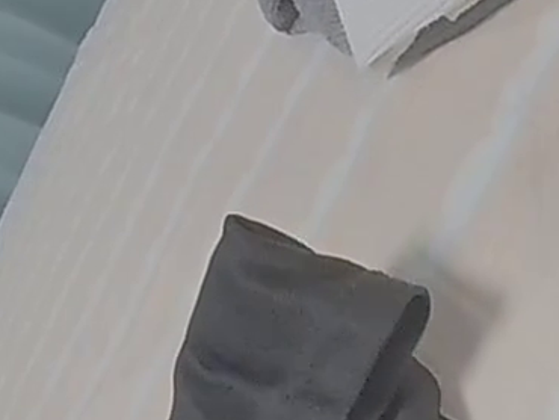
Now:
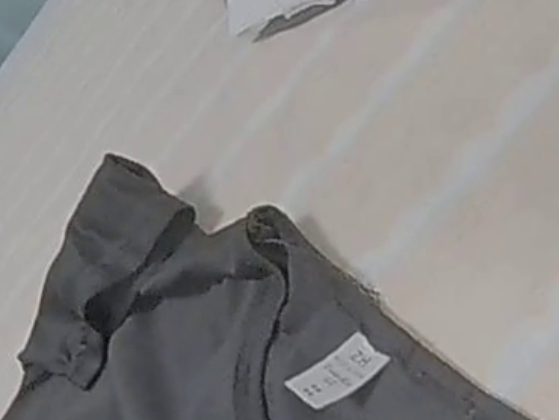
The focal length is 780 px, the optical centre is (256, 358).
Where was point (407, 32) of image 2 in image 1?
out of view
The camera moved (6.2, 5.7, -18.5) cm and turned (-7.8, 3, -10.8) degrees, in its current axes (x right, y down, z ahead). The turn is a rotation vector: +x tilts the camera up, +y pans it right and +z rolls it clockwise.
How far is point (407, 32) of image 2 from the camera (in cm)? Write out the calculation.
In image 1: out of view, so can't triangulate
Depth by eye ≈ 33.3 cm
